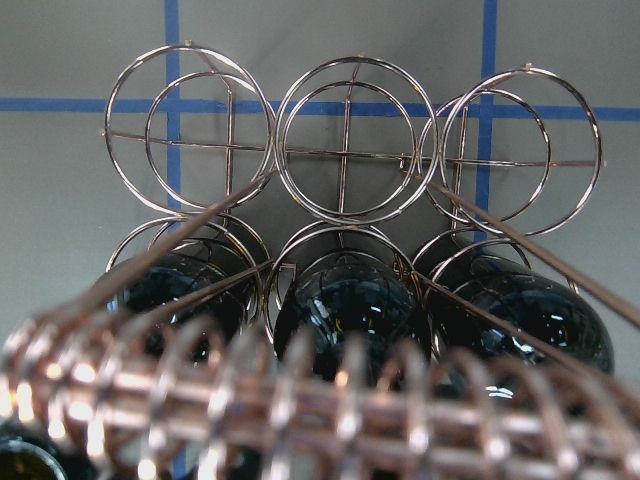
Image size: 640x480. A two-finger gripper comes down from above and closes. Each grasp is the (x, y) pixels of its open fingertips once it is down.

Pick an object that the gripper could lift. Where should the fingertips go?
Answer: [[560, 202], [599, 202]]

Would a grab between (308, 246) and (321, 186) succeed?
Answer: Yes

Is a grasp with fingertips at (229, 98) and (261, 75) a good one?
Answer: No

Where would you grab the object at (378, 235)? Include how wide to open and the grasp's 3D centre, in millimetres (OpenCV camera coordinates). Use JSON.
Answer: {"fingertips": [[267, 168], [301, 150]], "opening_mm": 29, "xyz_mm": [-31, -58, 344]}

